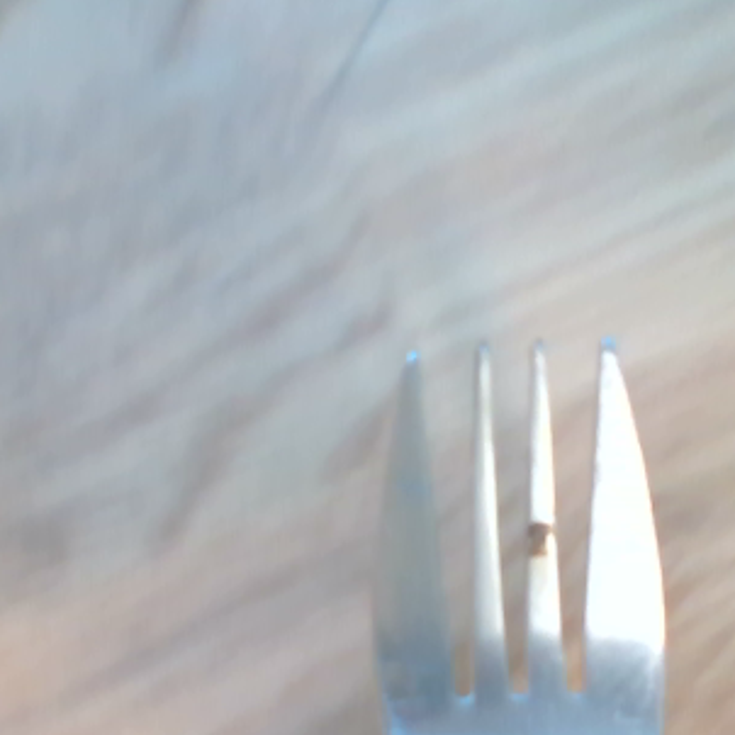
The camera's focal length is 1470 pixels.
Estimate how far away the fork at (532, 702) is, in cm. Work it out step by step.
Actual span ≈ 2.7 cm
Opposite edges: (383, 702), (663, 702)
Span in pixels = 663 − 383 = 280 px
Distance from the camera = focal length × actual span ÷ span in pixels = 1470 × 2.7 ÷ 280 = 14.2 cm
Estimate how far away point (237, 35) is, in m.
0.15
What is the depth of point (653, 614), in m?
0.15
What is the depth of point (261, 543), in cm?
14.9
